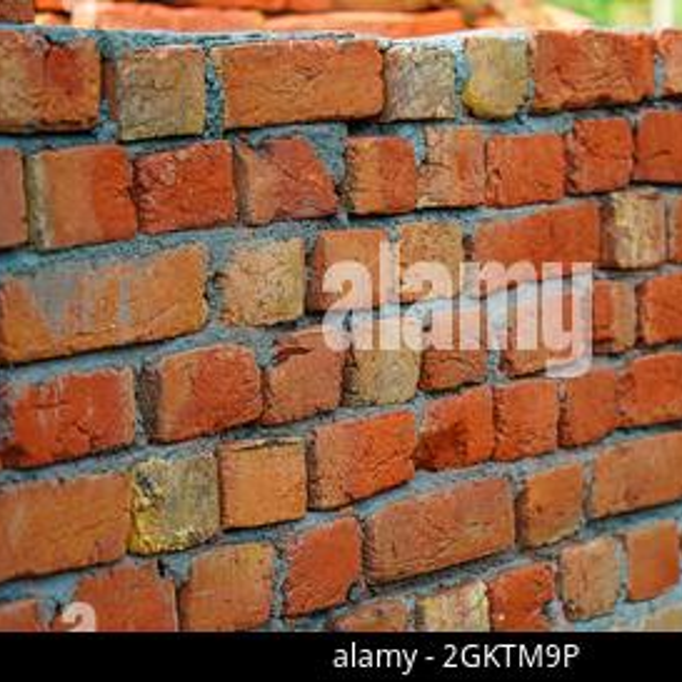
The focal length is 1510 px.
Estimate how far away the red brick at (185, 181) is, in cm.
180.0
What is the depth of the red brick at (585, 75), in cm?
225.0
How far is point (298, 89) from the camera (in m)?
1.897
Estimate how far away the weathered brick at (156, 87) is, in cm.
176.9
